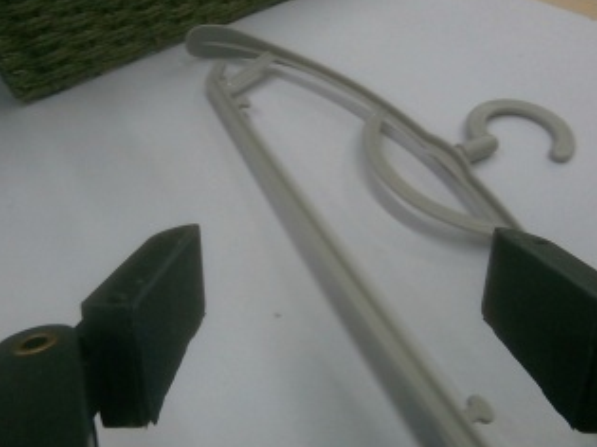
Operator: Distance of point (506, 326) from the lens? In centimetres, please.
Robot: About 9.1 centimetres
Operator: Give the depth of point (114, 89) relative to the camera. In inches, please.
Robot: About 12.5 inches
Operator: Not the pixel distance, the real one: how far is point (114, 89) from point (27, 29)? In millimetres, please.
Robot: About 64 millimetres
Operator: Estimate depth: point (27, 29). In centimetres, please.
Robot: About 28.4 centimetres
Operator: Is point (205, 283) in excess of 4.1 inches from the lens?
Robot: Yes
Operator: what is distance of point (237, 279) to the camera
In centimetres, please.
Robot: About 20.7 centimetres
